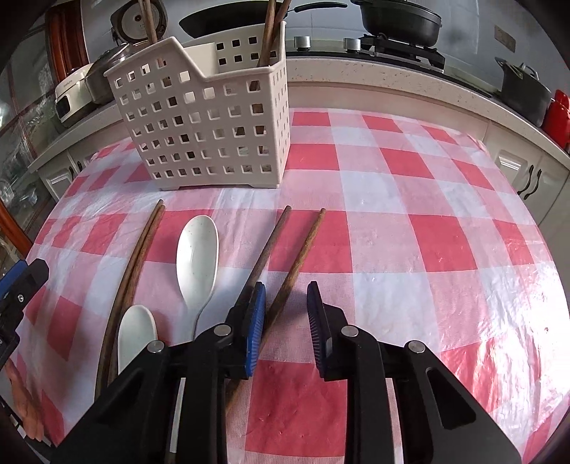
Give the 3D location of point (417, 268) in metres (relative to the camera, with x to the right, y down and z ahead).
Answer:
(0.093, 0.023, 0.136)

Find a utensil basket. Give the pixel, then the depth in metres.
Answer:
[210,121], 0.146 metres

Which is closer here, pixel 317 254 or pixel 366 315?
pixel 366 315

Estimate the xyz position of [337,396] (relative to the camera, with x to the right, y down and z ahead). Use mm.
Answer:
(27, 85, 92)

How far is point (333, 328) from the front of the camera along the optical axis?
0.081 m

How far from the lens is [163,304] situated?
13.1 centimetres

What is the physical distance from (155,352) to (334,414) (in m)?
0.092

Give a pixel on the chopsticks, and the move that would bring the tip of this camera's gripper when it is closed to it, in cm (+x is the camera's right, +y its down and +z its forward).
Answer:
[303,250], offset (1.0, -2.7, 2.2)

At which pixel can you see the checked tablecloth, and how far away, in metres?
(409, 228), 0.158 metres

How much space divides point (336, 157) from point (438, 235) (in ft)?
0.438

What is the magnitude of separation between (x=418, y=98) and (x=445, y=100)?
56 millimetres

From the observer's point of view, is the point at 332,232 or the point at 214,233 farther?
the point at 332,232

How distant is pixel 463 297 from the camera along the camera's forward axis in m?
0.116

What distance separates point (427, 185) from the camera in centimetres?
19.2

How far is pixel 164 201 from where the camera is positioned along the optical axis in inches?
7.91

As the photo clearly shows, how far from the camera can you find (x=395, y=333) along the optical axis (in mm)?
110

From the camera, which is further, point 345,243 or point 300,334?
point 345,243

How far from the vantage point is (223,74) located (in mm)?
113

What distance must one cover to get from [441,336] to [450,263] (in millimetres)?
59

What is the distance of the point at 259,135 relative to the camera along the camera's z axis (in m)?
0.154
